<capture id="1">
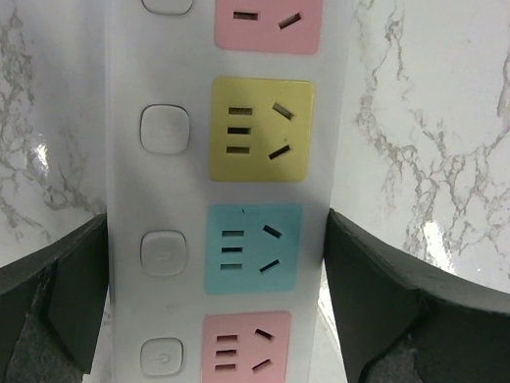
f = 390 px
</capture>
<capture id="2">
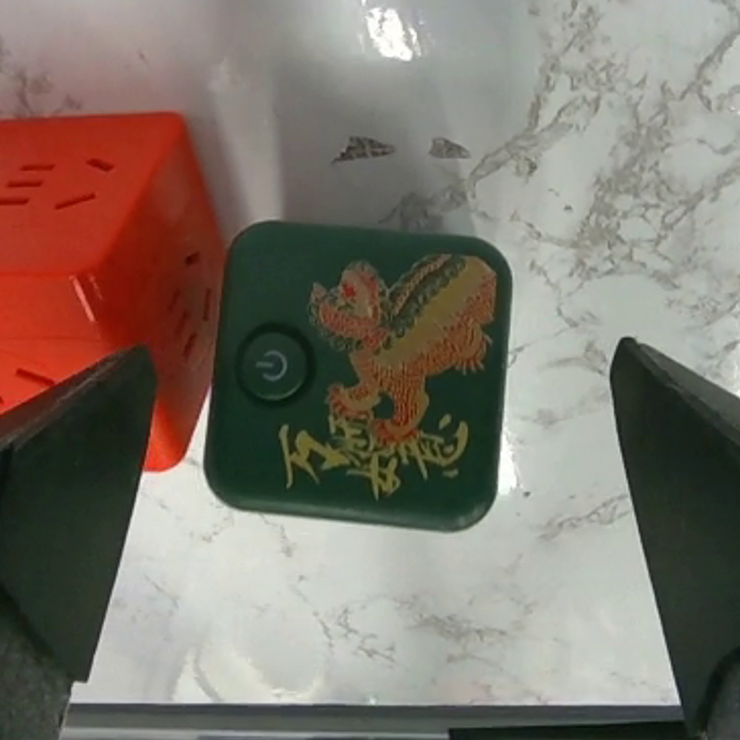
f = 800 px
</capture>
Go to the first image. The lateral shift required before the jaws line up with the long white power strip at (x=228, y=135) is 0.3 centimeters to the right.
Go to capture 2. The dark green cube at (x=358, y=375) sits 0.5 centimeters from the gripper's fingertips.
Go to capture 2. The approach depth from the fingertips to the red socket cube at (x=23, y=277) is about 0.8 centimeters.
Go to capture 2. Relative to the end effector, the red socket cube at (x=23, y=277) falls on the left.
